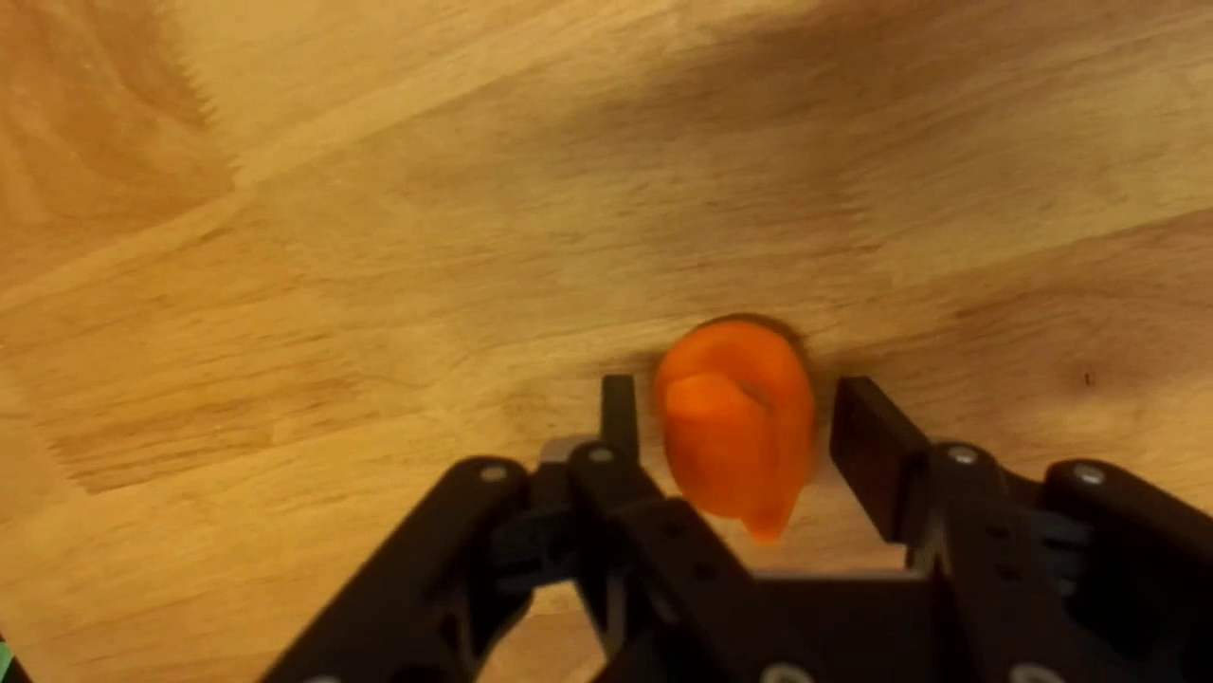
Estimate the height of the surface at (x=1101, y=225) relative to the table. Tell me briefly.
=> Its height is 0.000 meters.
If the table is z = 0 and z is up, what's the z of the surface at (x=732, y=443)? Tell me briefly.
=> Its height is 0.022 meters.
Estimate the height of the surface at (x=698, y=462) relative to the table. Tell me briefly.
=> Its height is 0.021 meters.
